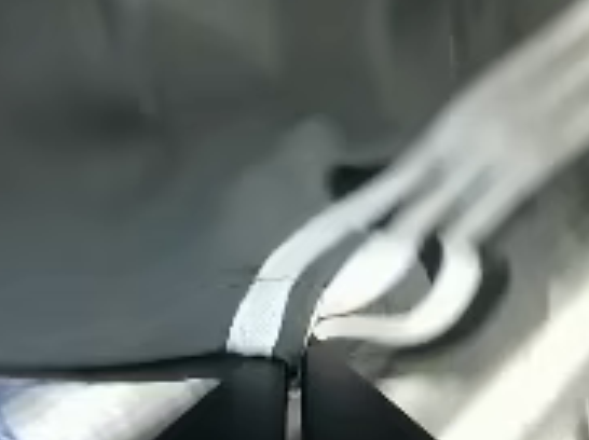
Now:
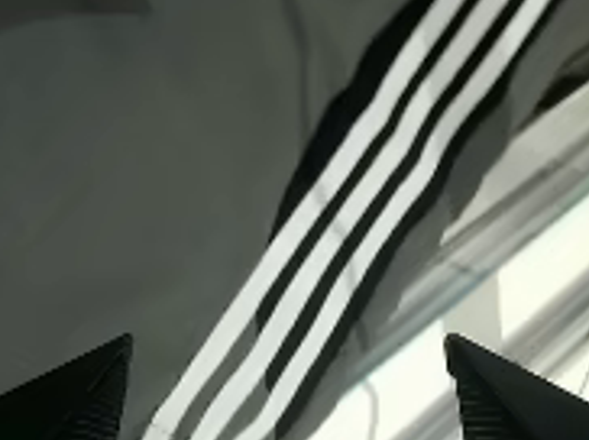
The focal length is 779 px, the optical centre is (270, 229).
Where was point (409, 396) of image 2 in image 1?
out of view
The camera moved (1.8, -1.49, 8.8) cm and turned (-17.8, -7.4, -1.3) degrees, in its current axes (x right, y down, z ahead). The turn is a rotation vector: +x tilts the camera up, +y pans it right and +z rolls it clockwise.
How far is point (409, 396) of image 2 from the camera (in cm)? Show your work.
Same point in image 1: out of view, so can't triangulate
Depth ~ 36.3 cm
